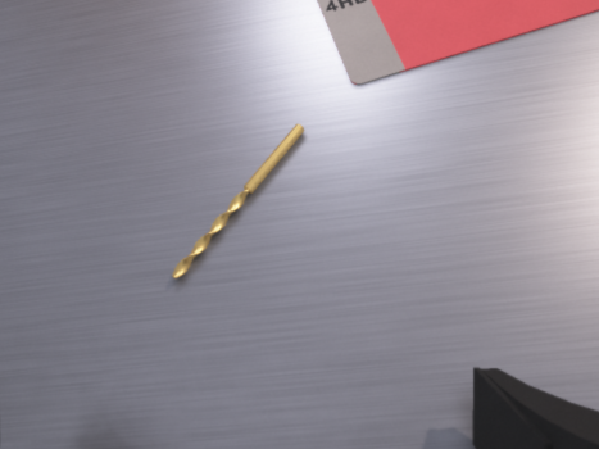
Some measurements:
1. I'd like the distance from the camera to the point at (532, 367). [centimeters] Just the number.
13.8
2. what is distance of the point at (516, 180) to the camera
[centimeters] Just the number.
16.1
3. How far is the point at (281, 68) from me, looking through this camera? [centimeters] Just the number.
19.6
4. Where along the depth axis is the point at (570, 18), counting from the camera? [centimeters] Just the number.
18.5
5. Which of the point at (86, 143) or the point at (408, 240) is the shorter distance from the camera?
point at (408, 240)
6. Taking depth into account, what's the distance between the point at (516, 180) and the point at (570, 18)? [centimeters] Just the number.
6.4
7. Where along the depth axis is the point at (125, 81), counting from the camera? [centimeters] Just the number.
20.6
